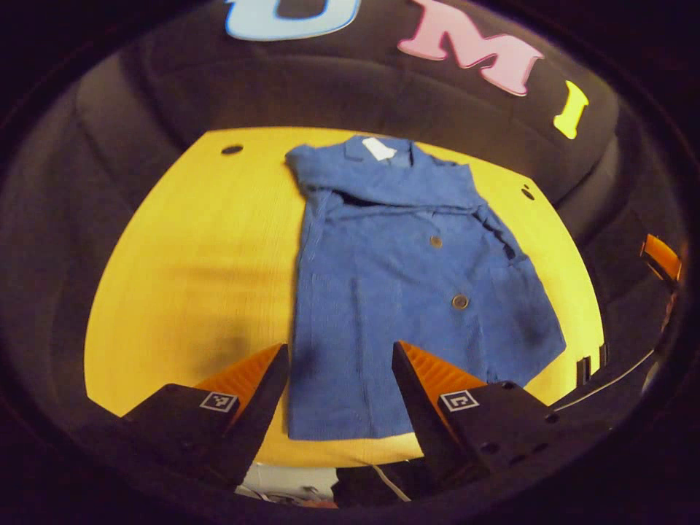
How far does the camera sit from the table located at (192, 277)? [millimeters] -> 264
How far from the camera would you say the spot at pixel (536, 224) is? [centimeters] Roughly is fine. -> 45
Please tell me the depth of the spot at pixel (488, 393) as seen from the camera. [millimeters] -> 70
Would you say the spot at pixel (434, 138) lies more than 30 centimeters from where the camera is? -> Yes.
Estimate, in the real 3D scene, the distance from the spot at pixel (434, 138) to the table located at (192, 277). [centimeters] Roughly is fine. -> 68
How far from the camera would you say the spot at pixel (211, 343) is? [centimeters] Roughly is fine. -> 22
